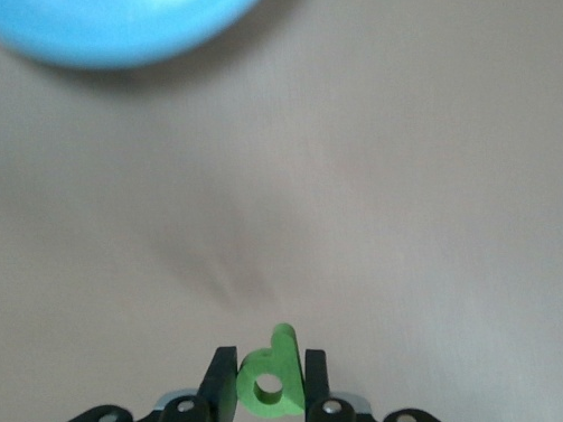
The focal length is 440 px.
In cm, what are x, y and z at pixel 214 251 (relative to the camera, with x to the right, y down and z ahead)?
(-3.4, 2.1, 22.1)

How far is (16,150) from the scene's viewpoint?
0.223m

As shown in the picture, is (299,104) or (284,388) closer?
(284,388)

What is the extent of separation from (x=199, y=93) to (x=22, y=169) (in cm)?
9.8

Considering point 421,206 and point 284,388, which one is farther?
point 421,206

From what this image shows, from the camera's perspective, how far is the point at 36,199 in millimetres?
224

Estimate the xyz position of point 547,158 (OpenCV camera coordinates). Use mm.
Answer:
(132, -26, 210)

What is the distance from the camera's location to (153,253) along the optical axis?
22.3 centimetres

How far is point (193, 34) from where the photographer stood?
20.0 cm

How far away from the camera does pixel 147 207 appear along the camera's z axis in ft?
0.726

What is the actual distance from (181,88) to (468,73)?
14.0cm

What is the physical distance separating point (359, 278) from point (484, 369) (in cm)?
8.1

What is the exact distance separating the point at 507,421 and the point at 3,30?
310mm

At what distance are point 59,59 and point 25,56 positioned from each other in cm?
1.7

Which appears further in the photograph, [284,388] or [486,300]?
[486,300]

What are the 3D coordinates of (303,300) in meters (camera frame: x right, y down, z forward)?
(0.012, 0.046, 0.220)

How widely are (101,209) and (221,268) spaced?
2.65 inches

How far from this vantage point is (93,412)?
11.2cm

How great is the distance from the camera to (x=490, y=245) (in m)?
0.213

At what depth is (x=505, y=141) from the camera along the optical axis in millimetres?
211

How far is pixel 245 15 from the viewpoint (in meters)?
0.213
